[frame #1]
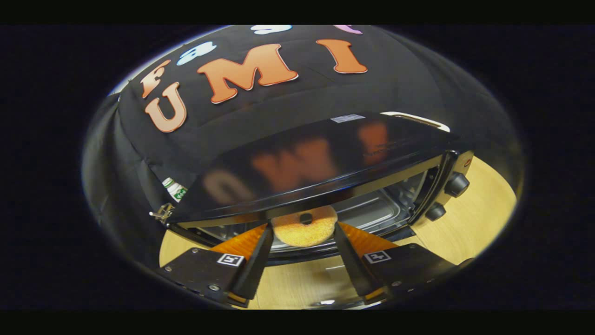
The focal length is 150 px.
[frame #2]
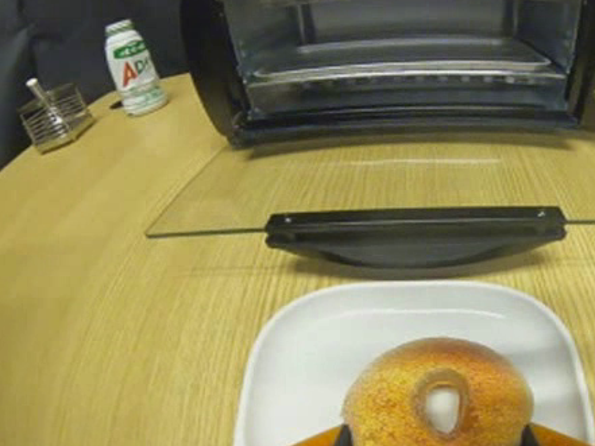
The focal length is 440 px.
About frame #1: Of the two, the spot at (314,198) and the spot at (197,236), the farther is the spot at (197,236).
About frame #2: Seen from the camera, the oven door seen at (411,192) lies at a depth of 11.6 inches.
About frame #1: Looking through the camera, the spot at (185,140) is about 25.7 inches away.
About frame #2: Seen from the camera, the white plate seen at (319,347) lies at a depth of 8.0 inches.
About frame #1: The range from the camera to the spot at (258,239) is 4.4 inches.
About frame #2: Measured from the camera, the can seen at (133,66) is 22.3 inches away.
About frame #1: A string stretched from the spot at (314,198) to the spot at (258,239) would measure 2.5 inches.
